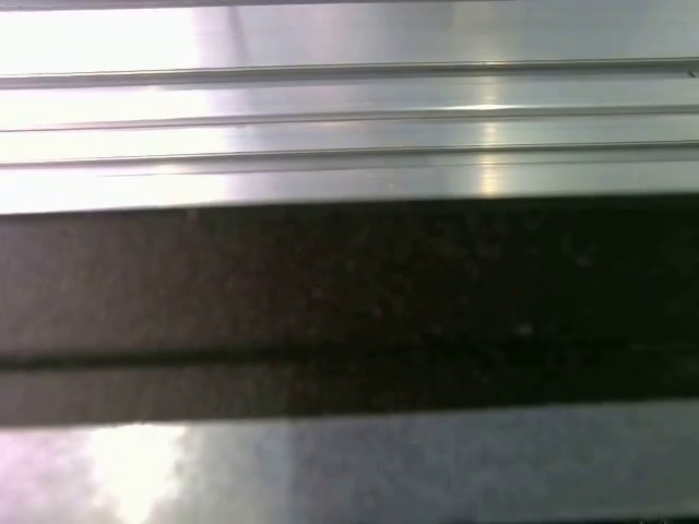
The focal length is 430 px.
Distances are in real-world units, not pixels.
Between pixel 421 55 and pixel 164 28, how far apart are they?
0.391 feet

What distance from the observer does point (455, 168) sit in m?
0.198

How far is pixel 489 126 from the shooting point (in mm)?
199

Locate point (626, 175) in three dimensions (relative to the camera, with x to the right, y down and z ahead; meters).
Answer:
(0.128, -0.042, 0.198)

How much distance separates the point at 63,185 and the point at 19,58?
0.203 ft

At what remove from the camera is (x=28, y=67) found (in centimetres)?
19.6

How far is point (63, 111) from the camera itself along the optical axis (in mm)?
196

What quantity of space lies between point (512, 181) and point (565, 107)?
0.043m

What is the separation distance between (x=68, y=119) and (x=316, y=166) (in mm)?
116

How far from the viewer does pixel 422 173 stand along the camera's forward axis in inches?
7.80

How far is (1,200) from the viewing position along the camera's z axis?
0.638 feet

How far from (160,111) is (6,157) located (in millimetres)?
73

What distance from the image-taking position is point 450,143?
19.8 cm

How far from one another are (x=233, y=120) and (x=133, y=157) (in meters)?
0.048

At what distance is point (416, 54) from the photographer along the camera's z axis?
19.9 cm

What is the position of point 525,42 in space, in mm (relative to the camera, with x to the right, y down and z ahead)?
(82, -105, 200)

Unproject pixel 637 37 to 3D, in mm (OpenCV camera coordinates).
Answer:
(135, -107, 200)

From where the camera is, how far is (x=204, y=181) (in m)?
0.197
